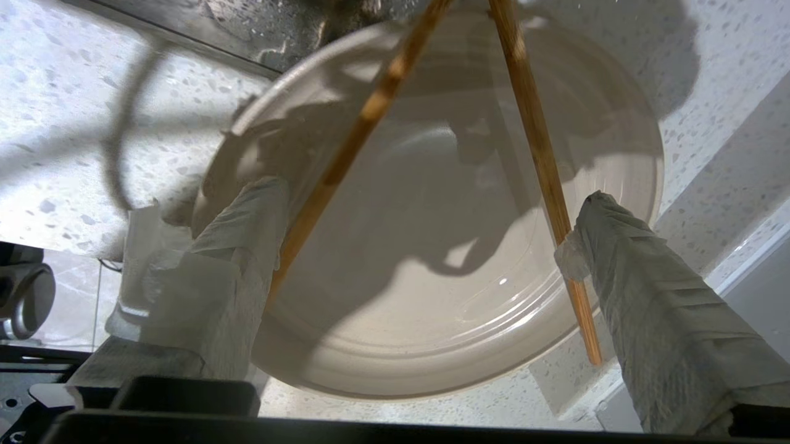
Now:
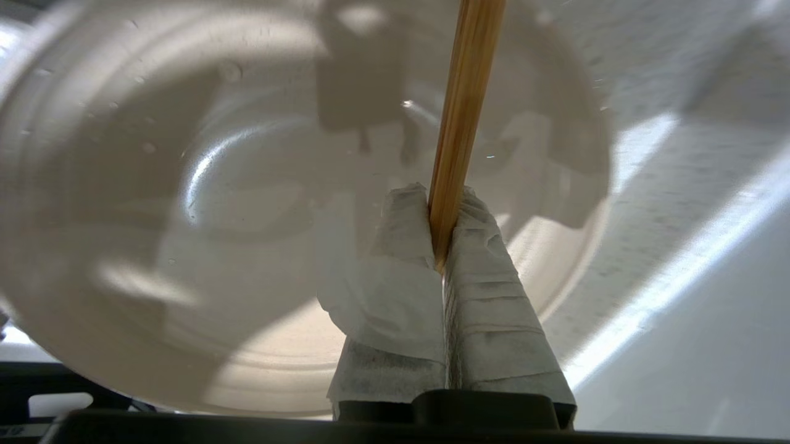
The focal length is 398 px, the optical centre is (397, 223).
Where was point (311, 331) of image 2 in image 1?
[399, 327]
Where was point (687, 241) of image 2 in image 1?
[716, 262]
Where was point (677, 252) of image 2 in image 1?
[708, 271]
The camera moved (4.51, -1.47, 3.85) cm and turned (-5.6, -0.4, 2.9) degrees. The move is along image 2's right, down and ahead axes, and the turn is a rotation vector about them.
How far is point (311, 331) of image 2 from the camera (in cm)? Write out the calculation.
Same point in image 1: (399, 327)
Lens distortion: small
Without the rotation = (399, 327) rotated by (5.6, 0.4, -2.9) degrees = (406, 286)
Shift in x = 406 - 311 = 95 px
Pixels from centre = 406 - 397 = 9 px
Depth = (focal length * move right - pixels from centre * move ahead) / shift = (398 * 4.51 - 9 * 3.85) / 95 = (1794.98 - 34.65) / 95 = 1760.33 / 95 = 18.5 cm
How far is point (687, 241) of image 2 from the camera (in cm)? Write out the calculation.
Same point in image 1: (716, 262)
Lens distortion: small
Without the rotation = (716, 262) rotated by (5.6, 0.4, -2.9) degrees = (720, 207)
Shift in y = 207 - 241 = -34 px
Pixels from centre = 207 - 223 = -16 px
Depth = (focal length * move down - pixels from centre * move ahead) / shift = (398 * (-1.47) - (-16) * 3.85) / (-34) = (-585.06 - (-61.6)) / (-34) = -523.46 / (-34) = 15.4 cm
